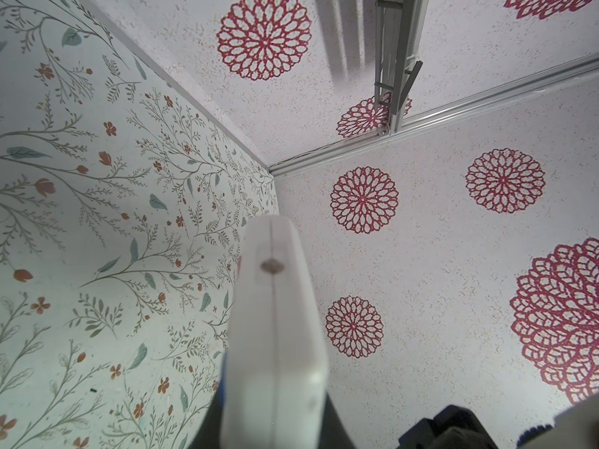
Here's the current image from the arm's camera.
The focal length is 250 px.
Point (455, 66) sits 62.9 centimetres from the camera.
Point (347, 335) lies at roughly 81.0 centimetres from the camera.
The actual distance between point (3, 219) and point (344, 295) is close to 78.5 centimetres.
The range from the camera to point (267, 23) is 41.9 centimetres.
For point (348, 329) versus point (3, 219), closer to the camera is point (3, 219).
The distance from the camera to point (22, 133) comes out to 19.3 centimetres.
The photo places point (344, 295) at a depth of 82.9 centimetres.
